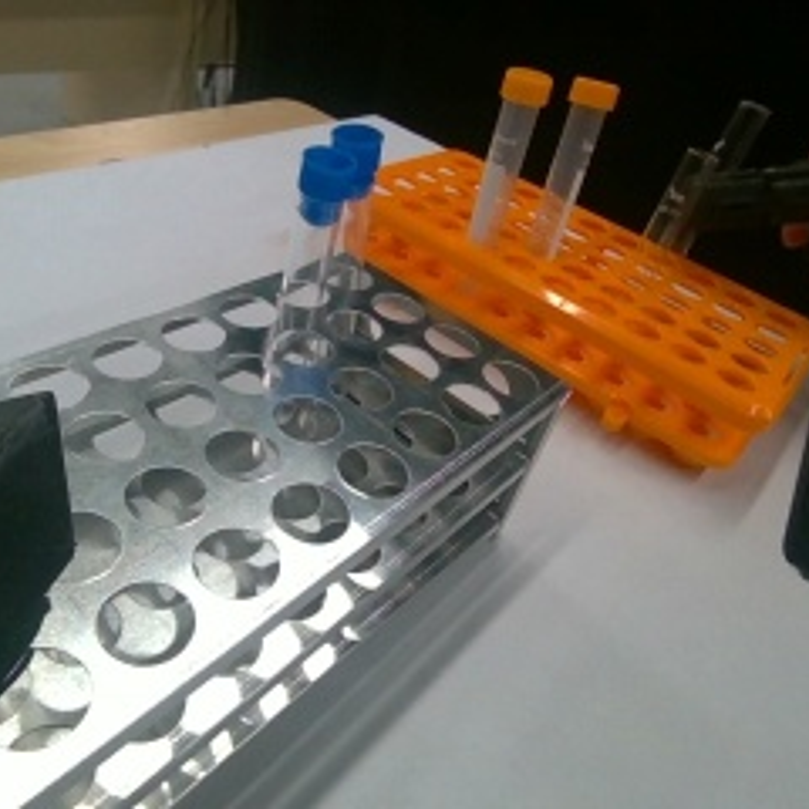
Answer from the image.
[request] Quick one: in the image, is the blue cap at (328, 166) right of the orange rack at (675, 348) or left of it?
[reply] Left
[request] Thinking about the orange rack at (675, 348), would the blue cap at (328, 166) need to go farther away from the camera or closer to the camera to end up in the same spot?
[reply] Farther
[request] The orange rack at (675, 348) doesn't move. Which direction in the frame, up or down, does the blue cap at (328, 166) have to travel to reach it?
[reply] Down
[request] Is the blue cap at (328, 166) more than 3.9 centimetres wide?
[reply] No
